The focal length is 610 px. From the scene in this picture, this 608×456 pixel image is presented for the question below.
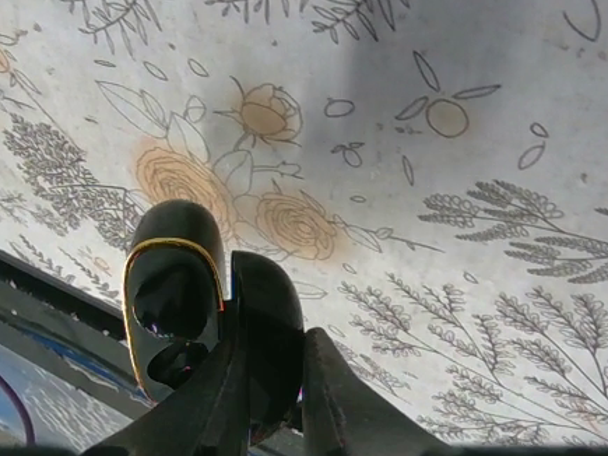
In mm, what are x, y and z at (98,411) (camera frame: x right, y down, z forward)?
(-161, 144, 459)

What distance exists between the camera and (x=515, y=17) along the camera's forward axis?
110 mm

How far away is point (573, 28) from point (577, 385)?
104 millimetres

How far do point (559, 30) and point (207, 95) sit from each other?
0.09 metres

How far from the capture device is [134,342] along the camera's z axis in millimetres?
143

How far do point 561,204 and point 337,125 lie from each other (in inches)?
2.09

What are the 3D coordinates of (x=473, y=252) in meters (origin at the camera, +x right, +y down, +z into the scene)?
(0.042, 0.006, 0.154)

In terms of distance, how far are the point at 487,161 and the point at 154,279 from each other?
0.08 meters

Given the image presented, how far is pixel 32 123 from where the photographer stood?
8.42 inches

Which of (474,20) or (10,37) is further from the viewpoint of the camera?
(10,37)

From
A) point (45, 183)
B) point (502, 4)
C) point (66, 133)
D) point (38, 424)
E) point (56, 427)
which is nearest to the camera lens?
point (502, 4)

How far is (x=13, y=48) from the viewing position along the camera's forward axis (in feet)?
0.62

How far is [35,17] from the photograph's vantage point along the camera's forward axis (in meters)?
0.17

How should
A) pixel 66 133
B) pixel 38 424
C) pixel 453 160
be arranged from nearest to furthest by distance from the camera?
1. pixel 453 160
2. pixel 66 133
3. pixel 38 424

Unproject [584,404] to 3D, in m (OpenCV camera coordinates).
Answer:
(0.080, 0.051, 0.173)

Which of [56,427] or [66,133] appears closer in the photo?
[66,133]

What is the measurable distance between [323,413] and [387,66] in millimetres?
75

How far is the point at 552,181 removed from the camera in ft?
0.42

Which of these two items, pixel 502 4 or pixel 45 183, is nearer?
pixel 502 4

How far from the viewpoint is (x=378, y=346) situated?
8.09 inches

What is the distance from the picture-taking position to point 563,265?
0.466 ft

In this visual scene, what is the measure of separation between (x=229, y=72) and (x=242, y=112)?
1.1cm

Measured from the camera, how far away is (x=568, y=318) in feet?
0.50
